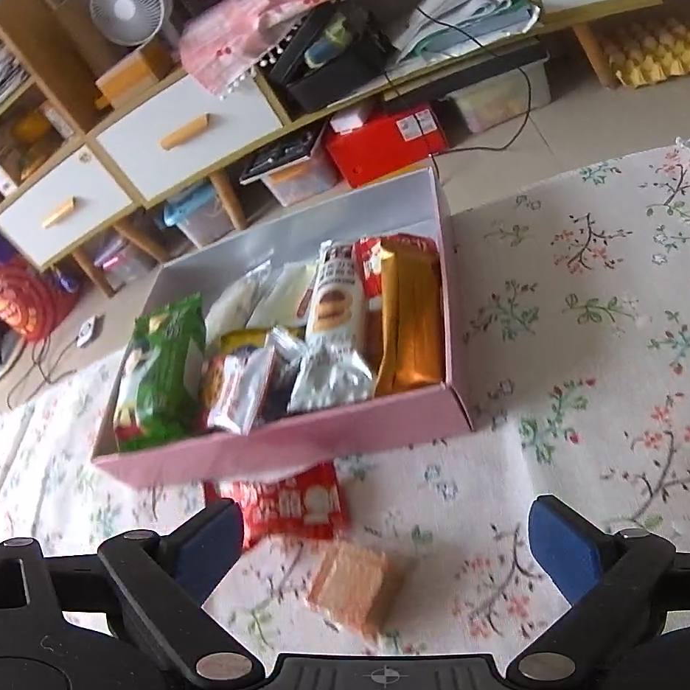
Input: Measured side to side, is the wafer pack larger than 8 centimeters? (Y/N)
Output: N
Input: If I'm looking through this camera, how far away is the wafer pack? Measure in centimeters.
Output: around 24.2 centimeters
